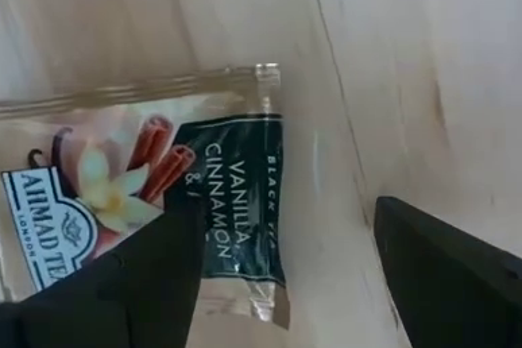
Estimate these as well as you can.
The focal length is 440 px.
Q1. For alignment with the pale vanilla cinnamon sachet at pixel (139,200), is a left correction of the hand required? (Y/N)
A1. Y

